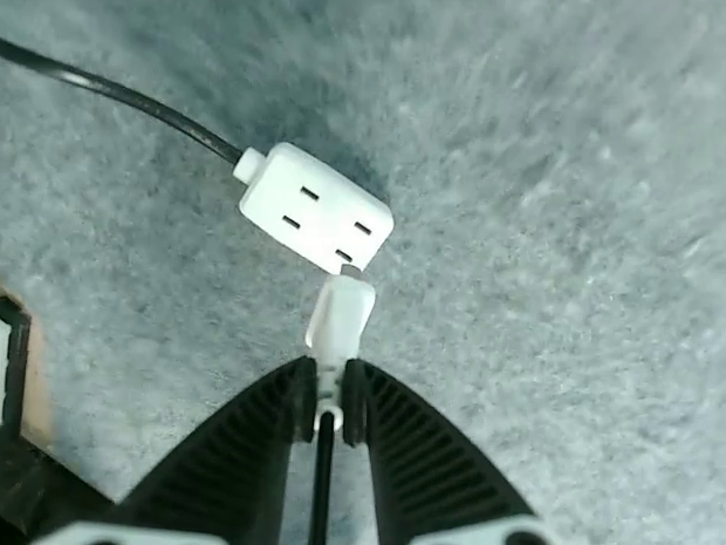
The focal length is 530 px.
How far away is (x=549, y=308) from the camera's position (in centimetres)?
21.4

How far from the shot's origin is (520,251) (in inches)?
8.13

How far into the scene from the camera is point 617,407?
0.227m

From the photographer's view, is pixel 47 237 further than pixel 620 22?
Yes

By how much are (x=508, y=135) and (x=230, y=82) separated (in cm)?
10.3

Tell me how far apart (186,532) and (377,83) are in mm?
157

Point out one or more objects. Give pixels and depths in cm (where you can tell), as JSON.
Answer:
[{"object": "white two-prong plug", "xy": [341, 317], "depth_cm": 13.3}, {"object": "white outlet block", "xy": [314, 220], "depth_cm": 18.5}, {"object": "black cord", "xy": [114, 93]}]

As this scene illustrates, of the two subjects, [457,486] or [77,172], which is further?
[77,172]

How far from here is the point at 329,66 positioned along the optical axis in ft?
0.619

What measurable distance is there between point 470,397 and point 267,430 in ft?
0.470

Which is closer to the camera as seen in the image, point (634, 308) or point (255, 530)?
point (255, 530)

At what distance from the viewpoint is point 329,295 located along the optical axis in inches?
5.42

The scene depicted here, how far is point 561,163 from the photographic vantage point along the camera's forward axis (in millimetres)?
196

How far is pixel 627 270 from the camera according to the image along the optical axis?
20.8 cm

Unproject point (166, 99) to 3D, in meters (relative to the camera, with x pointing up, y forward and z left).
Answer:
(0.062, 0.193, 0.071)

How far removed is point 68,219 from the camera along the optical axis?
0.207 metres

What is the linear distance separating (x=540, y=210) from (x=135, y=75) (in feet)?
0.513

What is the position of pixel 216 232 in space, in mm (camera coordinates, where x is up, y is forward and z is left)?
(16, 208, 57)
